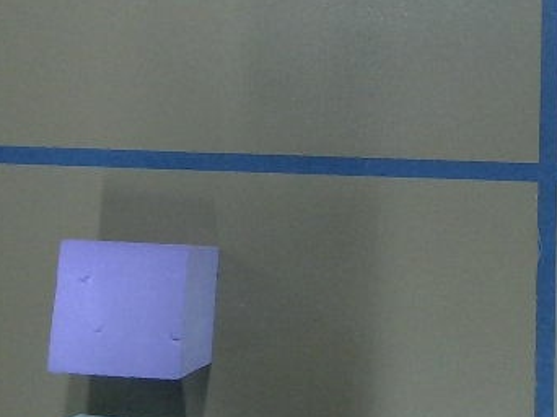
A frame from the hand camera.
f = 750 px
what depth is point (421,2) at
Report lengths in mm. Roughly 403mm.
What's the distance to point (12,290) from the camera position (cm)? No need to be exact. Roughly 43cm.
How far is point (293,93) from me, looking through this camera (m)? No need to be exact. Roughly 0.41m.
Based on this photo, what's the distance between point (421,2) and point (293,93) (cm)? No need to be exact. Roughly 9cm.
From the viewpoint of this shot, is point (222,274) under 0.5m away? Yes.
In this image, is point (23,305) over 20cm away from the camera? Yes.
